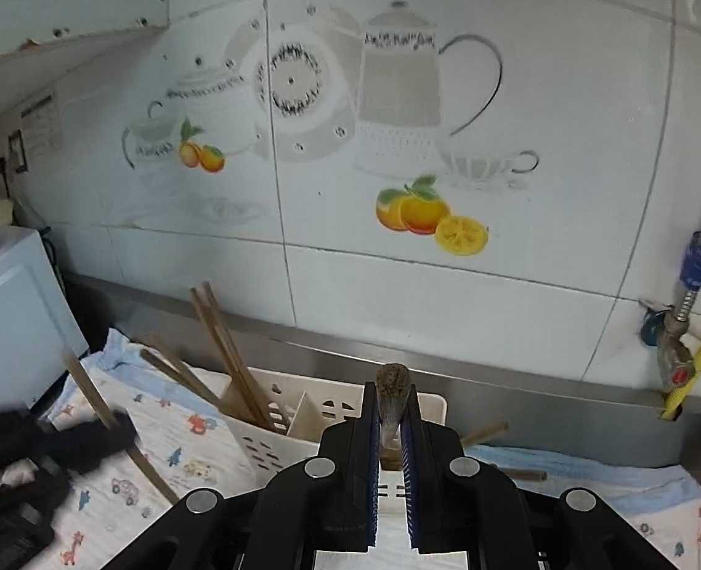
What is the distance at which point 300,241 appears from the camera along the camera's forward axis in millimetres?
379

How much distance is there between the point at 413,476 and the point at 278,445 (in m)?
0.251

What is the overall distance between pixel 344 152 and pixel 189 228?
0.225 meters

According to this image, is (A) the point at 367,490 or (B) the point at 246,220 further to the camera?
(B) the point at 246,220

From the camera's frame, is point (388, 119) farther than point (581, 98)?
Yes

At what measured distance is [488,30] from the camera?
0.218m

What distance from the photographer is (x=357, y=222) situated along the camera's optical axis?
0.345m

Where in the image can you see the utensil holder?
(287, 423)

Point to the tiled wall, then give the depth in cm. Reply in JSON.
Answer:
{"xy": [448, 281], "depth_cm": 34.3}

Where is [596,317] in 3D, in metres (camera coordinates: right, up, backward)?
(0.231, -0.029, -0.302)

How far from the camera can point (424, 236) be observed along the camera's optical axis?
32.9cm

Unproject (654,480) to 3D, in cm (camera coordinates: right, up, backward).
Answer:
(37.5, -24.4, -31.2)

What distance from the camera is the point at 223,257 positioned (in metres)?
0.431

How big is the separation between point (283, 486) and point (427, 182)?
27.4 cm

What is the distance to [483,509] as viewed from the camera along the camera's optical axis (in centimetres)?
6.3

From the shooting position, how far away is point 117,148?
40.3cm

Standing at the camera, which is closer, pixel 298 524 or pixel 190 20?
pixel 298 524

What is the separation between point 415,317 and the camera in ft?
1.240

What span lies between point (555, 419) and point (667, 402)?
13.8 centimetres
